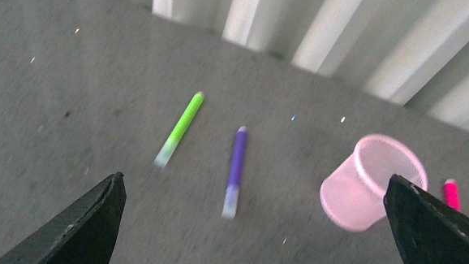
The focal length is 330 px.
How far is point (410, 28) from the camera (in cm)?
54.8
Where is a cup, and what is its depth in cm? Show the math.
Position in the image: (354, 191)
Endpoints: (324, 209), (412, 152)
Size in the image = sqrt((412 - 324)**2 + (209 - 152)**2) = 105 px
True size ~ 12.8 cm
Distance from the camera = focal length * true size / size in the image = 330 * 12.8 / 105 = 40.2 cm
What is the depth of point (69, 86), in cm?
45.5
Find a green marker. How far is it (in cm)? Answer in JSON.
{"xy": [162, 158], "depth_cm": 40.9}
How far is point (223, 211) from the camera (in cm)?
38.6
